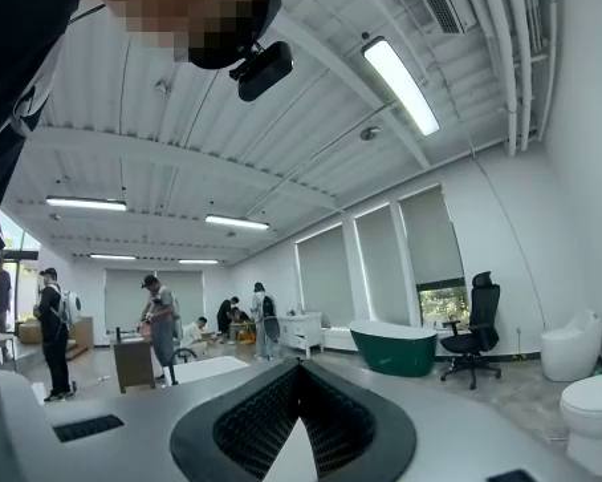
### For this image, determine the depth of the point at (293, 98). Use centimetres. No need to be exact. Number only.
166

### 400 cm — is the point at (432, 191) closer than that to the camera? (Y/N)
Y

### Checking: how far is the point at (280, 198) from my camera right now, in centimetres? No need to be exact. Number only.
342

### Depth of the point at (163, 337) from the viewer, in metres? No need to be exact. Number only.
2.08

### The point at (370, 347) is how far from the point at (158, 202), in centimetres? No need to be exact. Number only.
390

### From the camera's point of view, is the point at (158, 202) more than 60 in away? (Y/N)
Y

